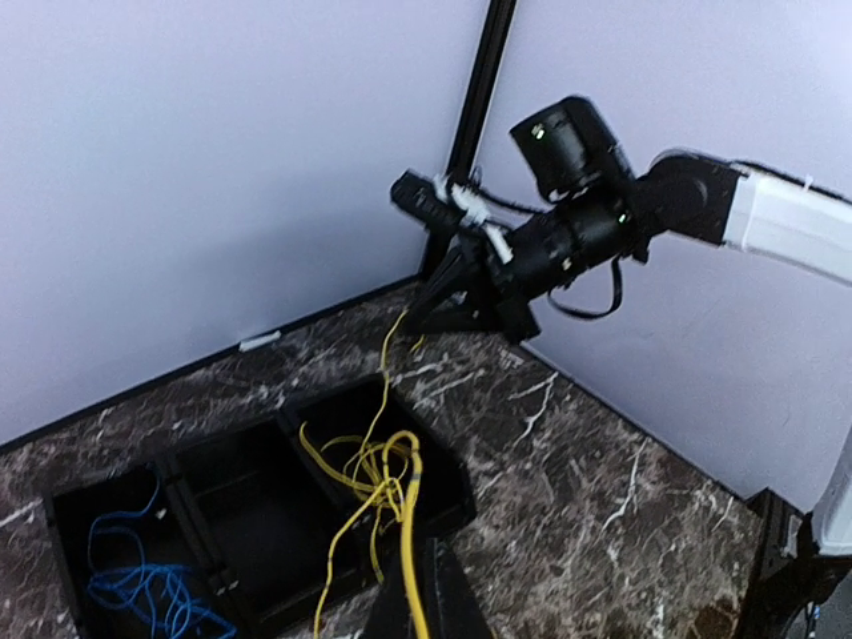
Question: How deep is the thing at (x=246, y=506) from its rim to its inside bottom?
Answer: 7.8 cm

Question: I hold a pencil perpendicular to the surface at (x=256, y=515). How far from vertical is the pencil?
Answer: 0°

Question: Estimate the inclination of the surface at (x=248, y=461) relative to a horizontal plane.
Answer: 88°

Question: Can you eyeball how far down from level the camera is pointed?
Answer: 34°

